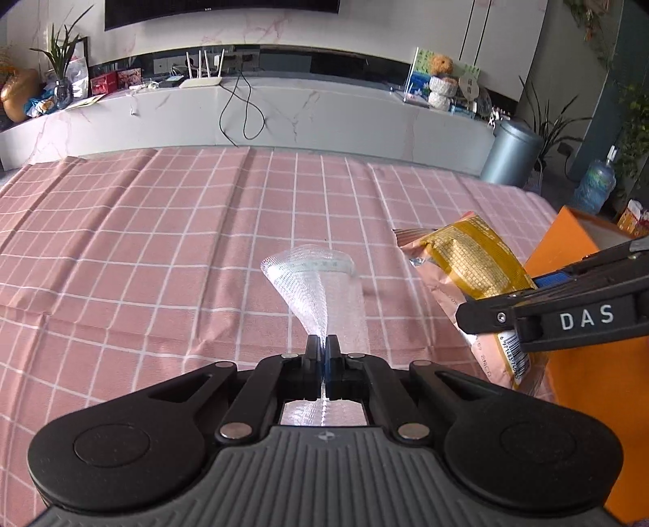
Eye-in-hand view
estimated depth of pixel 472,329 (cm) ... 14
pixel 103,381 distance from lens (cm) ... 17
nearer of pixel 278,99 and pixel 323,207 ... pixel 323,207
